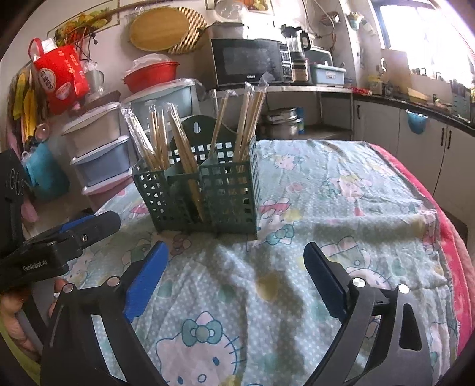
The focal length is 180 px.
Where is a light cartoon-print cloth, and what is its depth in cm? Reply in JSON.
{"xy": [236, 311], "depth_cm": 15.4}
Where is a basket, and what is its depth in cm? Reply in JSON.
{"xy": [230, 191], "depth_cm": 22.0}
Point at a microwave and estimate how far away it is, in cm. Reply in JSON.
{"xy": [223, 62], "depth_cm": 68.4}
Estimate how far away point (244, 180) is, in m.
0.209
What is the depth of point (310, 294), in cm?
15.5
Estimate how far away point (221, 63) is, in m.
0.683
